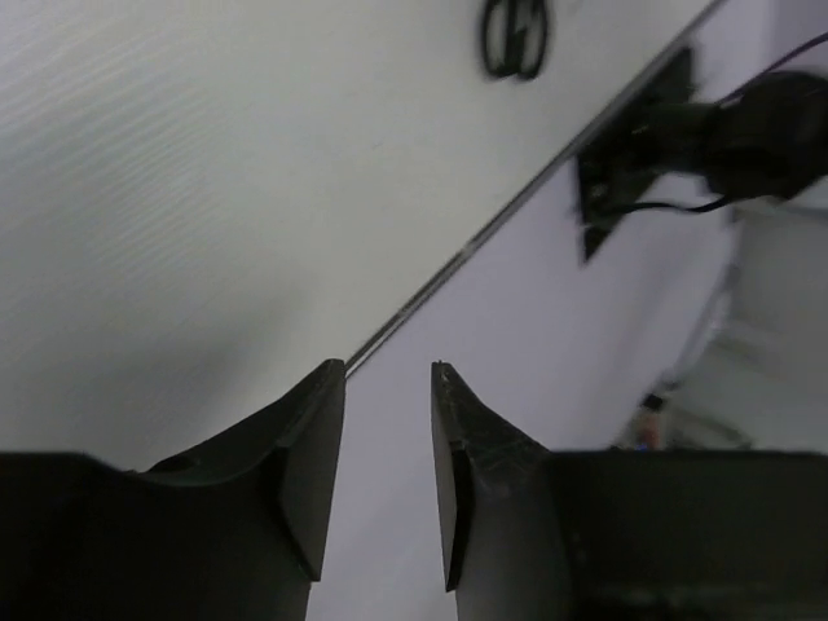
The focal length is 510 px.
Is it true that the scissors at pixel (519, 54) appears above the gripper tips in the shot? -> yes
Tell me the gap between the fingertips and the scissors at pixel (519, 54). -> 10.3 inches
